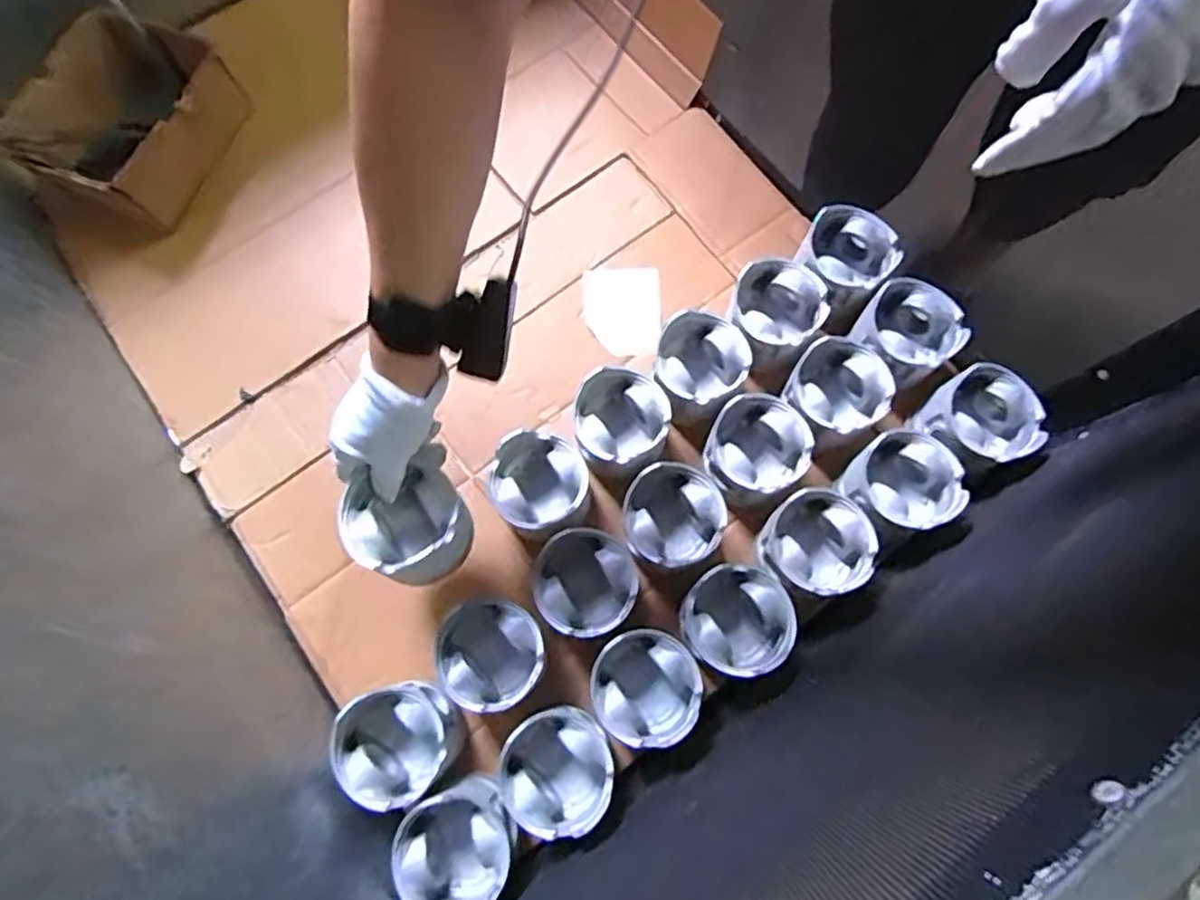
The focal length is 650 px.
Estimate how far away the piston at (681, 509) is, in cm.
62.5
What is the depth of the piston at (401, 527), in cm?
53.0
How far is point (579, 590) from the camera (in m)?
0.57
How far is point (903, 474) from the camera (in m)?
0.58
